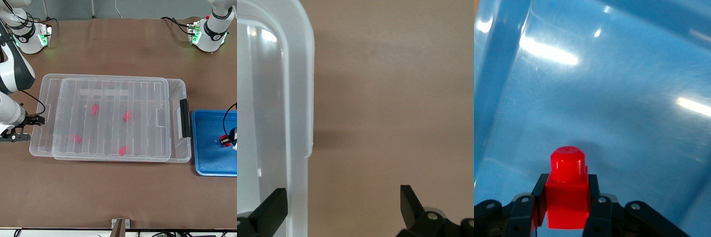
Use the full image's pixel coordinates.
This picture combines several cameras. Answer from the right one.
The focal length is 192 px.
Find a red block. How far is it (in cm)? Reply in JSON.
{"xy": [567, 187], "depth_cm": 13.6}
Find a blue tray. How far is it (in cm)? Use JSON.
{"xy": [617, 98], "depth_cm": 17.5}
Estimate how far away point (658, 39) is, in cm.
16.2
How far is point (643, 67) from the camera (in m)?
0.168
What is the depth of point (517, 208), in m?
0.110
